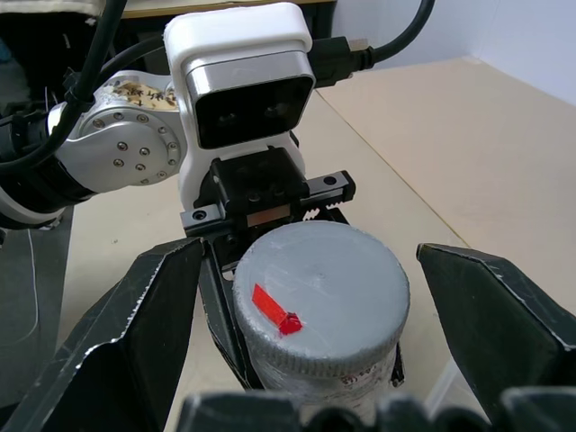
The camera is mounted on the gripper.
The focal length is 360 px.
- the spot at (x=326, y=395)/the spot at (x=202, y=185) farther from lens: The spot at (x=202, y=185).
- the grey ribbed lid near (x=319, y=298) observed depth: 0.093 m.
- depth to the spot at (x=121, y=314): 0.061 m.
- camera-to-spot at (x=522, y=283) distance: 0.068 m.
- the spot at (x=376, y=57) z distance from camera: 0.139 m.
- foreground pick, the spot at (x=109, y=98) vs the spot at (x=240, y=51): The spot at (x=240, y=51).
